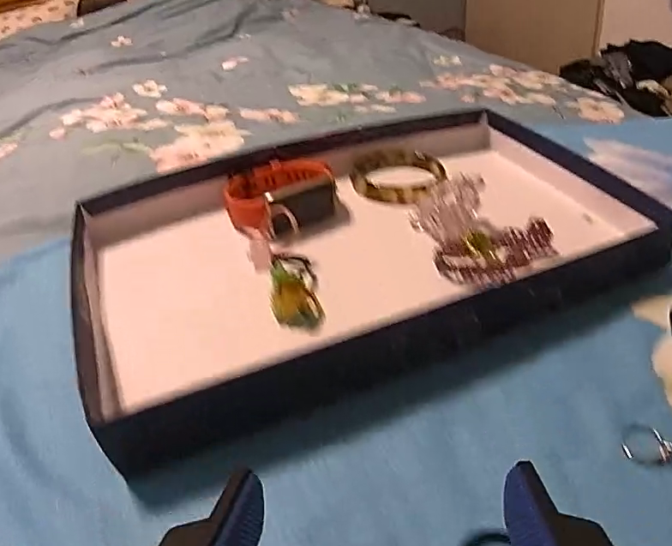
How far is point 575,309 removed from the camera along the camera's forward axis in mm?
232

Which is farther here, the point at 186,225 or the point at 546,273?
the point at 186,225

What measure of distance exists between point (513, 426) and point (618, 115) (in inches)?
30.29

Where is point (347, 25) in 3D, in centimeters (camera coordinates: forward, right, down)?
(138.1, 2.0, -70.4)

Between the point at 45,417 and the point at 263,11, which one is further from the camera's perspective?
the point at 263,11

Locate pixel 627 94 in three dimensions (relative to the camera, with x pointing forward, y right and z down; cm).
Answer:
(143.4, 90.2, -59.9)

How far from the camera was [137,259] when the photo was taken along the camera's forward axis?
0.29 m

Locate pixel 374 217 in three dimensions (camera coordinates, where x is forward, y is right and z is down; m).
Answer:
(0.309, 0.022, -0.033)

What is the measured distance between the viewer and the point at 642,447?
165 mm

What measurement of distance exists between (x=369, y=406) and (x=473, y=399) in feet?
0.13

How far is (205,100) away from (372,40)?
54.9cm

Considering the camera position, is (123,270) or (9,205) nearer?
(123,270)

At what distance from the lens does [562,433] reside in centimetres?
17.5

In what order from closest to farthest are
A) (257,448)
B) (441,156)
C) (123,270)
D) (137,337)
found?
(257,448) < (137,337) < (123,270) < (441,156)

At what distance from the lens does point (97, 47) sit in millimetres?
1457

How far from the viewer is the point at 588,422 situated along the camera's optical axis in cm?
17.8

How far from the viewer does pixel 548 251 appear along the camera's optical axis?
0.27 m

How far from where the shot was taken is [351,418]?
0.620 feet

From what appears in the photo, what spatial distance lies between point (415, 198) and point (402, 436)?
6.82 inches

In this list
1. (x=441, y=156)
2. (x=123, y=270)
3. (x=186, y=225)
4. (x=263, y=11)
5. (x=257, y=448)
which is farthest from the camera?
(x=263, y=11)

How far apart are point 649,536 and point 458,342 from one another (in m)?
0.11

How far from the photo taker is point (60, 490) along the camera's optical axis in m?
0.17

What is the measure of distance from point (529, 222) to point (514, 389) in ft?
0.45
